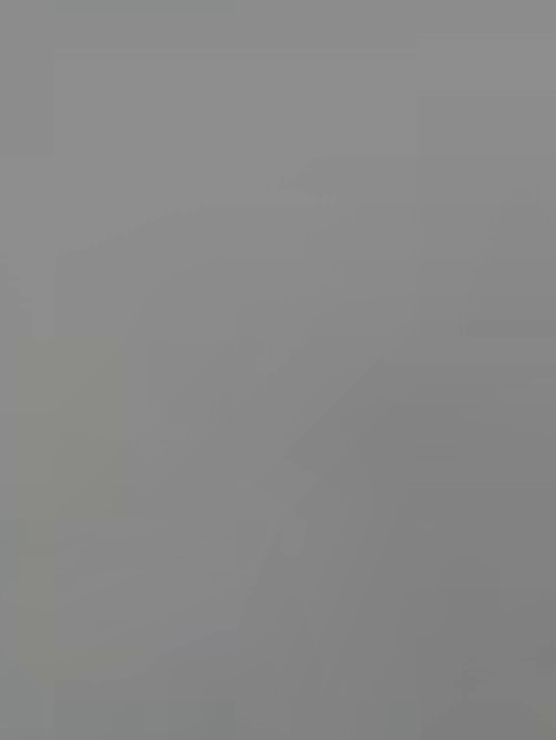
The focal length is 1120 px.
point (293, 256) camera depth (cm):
30
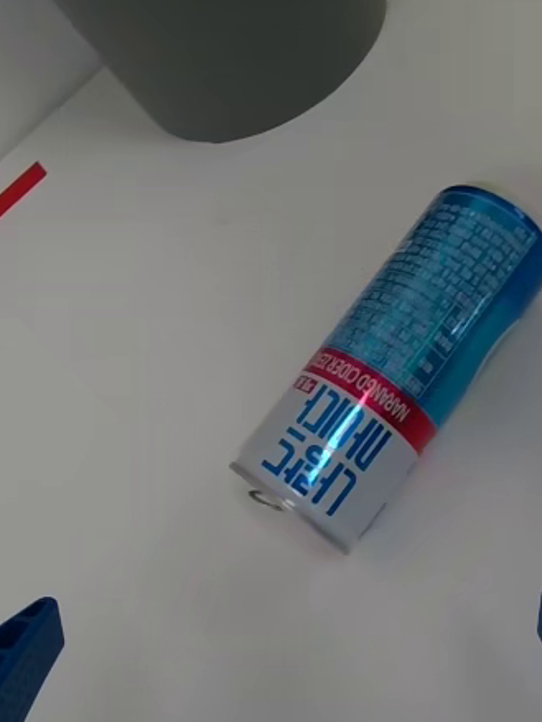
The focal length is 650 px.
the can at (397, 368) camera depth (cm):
21
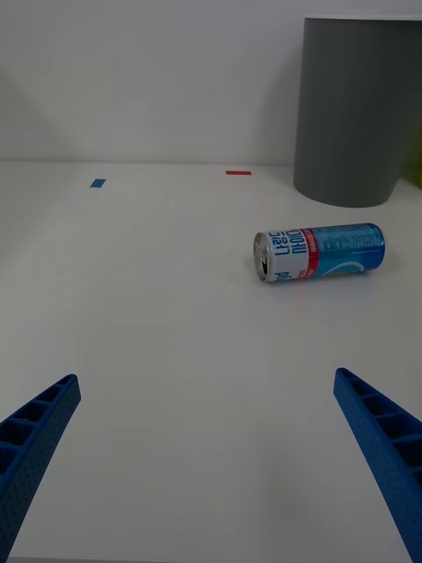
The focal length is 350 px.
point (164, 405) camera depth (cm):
26
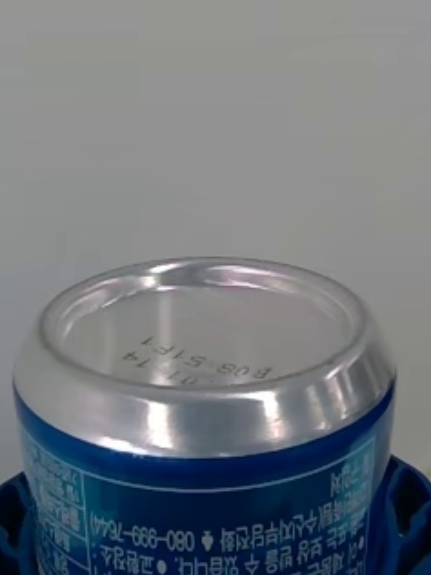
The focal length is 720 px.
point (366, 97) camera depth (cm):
27
